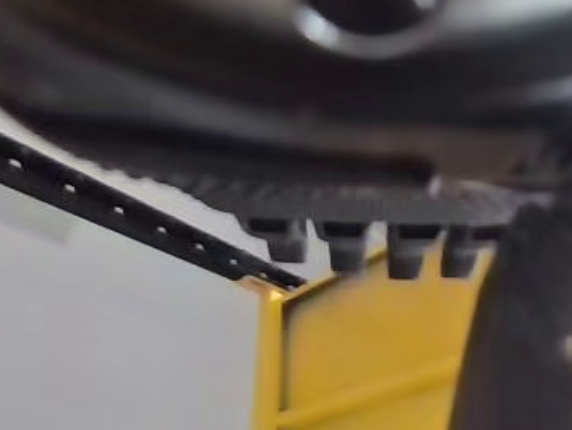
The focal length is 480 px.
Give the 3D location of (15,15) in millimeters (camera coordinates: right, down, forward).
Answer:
(-24, -18, 54)

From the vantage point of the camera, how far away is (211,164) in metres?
0.06

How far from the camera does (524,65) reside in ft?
0.15

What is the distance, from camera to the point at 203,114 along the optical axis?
5.4cm

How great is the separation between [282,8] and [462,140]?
0.068 feet

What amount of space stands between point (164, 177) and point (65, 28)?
19mm

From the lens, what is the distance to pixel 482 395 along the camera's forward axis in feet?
0.18

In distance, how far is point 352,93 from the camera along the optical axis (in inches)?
1.96

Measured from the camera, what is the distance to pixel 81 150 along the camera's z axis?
0.07 m

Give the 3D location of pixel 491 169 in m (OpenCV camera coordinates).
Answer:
(0.022, -0.005, 0.052)

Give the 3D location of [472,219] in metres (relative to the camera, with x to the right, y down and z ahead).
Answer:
(0.030, 0.000, 0.076)

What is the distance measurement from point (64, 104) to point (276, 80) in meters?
0.02

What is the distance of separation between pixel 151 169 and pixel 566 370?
53mm

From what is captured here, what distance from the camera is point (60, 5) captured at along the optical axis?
2.08 inches

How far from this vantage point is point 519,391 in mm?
48

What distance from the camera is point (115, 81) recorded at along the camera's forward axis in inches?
2.13
